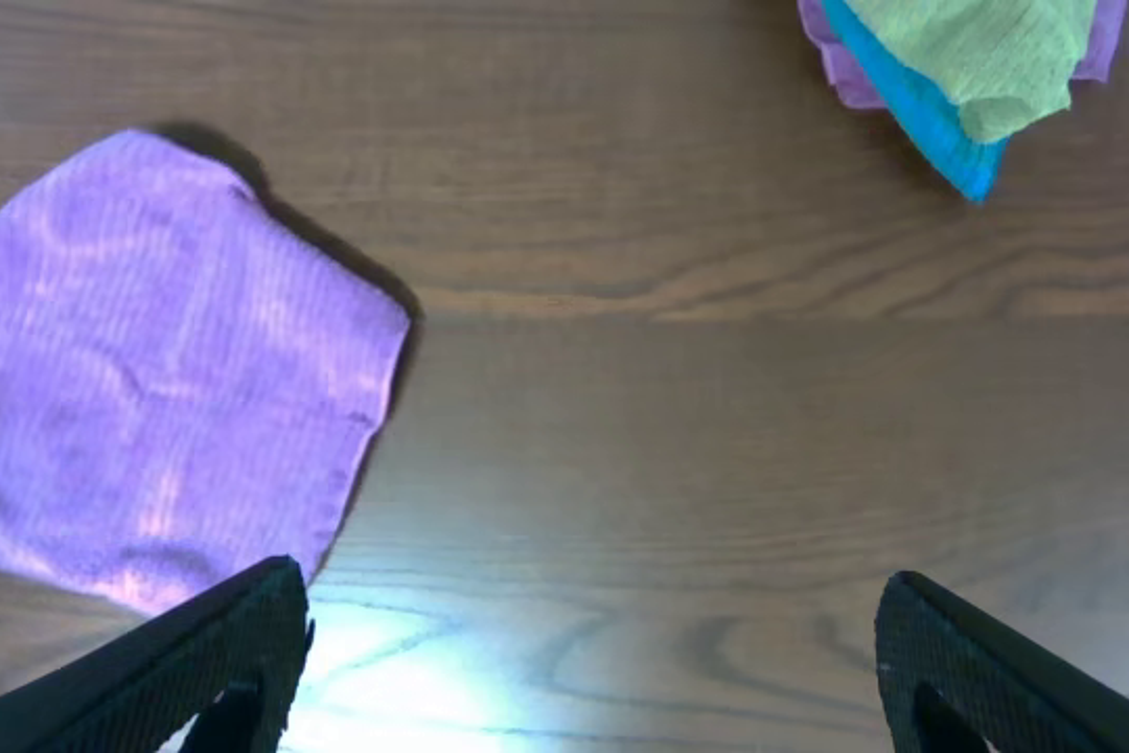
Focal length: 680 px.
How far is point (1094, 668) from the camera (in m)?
0.402
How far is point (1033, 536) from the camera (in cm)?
40.9
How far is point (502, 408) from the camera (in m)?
0.419
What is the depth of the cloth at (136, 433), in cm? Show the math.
Real size ≈ 27.2 cm
Edges: (92, 593), (211, 162)
Size in the image = sqrt((211 - 92)^2 + (593 - 162)^2) = 447 px
Depth = focal length * real size / size in the image = 680 * 27.2 / 447 = 41.4 cm
